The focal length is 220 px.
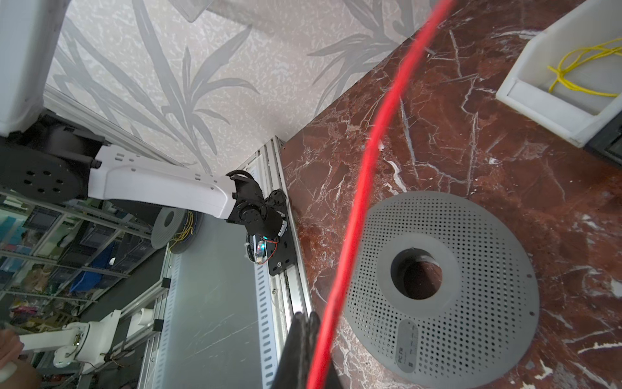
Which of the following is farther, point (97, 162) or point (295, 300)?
point (295, 300)

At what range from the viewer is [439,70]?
0.436 m

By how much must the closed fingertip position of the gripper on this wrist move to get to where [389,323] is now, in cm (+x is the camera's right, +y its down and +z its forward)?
(10.0, 8.5, 15.4)

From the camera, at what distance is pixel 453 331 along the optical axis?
21.4 cm

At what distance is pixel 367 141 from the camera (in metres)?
0.469

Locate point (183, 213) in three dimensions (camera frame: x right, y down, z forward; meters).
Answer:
(-0.392, 0.054, 0.716)

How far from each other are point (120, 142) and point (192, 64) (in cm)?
29.1

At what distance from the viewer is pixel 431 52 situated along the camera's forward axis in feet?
1.534

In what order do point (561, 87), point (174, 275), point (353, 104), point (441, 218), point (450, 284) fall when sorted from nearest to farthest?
point (450, 284), point (441, 218), point (561, 87), point (353, 104), point (174, 275)

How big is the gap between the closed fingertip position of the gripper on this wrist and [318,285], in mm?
322

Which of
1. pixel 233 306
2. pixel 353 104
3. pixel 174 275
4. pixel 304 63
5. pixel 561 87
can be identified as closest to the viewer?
pixel 561 87

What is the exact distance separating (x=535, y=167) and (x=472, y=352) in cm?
23.9

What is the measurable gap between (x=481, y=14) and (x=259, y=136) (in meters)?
0.589

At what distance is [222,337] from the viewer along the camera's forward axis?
1.573 ft

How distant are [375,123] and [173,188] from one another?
0.411 meters

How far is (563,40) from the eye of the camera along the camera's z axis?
0.902ft

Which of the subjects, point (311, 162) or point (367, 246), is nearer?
point (367, 246)

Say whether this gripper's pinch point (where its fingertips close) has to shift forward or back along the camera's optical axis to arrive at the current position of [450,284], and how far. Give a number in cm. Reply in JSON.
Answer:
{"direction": "forward", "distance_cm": 13.6}

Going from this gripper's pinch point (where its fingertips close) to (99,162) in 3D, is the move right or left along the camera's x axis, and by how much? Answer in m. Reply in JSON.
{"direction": "left", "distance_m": 0.261}

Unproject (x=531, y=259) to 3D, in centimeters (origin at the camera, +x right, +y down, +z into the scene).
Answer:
(26.2, 6.8, 25.1)

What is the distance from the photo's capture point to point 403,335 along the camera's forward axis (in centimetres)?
23.6

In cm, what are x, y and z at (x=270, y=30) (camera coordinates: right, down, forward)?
(-7.7, -36.9, 52.2)

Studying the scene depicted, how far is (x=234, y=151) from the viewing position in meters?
0.728

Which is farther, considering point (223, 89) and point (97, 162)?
point (223, 89)

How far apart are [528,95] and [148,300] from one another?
102.7 cm

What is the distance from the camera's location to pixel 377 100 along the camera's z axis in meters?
0.504

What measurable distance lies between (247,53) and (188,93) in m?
0.186
